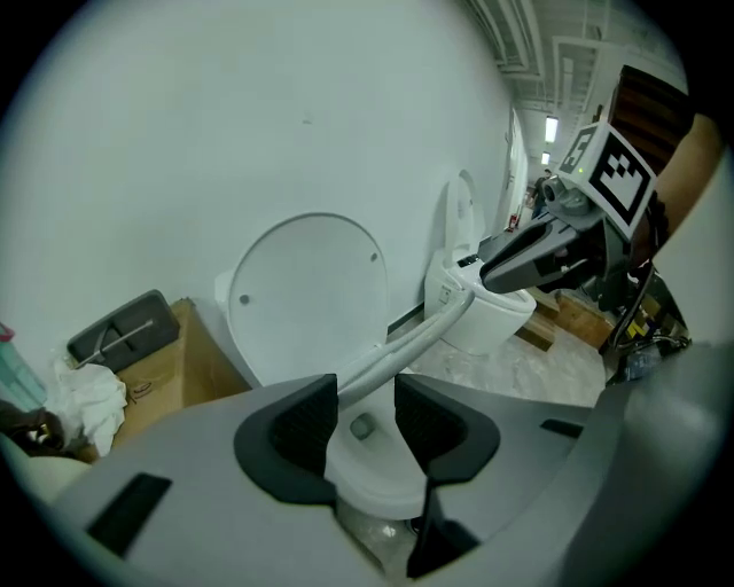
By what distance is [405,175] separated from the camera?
662 millimetres

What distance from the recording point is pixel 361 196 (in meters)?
0.57

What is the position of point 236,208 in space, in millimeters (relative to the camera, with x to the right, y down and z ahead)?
(-318, -207, 344)

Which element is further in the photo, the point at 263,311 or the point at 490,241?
the point at 490,241

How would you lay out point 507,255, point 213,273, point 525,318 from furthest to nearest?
point 525,318
point 213,273
point 507,255

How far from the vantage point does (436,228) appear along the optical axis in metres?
1.01

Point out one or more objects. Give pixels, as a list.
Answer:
- seat [401,350]

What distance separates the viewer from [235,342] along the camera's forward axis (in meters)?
0.25

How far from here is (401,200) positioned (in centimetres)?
71.2

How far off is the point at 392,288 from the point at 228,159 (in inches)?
34.25

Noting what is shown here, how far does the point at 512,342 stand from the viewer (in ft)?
3.53

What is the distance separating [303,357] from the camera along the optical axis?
0.36 m

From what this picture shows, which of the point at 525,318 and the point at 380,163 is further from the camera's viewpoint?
the point at 525,318

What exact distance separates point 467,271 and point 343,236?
860 millimetres

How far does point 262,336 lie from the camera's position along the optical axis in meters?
0.28

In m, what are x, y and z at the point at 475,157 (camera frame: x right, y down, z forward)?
(0.859, -1.060, 1.027)

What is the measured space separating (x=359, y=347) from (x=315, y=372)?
0.14 m

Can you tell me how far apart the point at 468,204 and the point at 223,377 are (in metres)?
1.45
